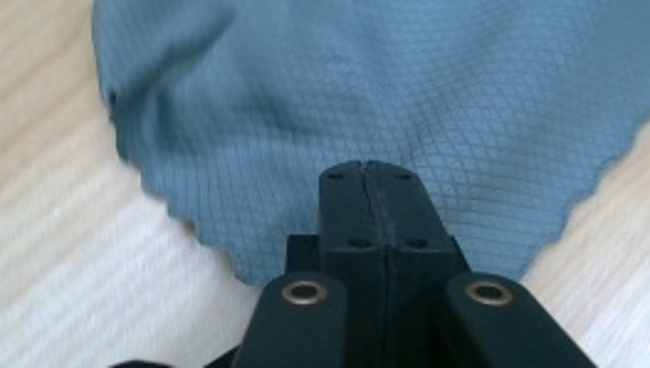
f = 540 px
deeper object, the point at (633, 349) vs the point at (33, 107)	the point at (33, 107)
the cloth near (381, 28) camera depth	5.7 inches
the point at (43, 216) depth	5.4 inches
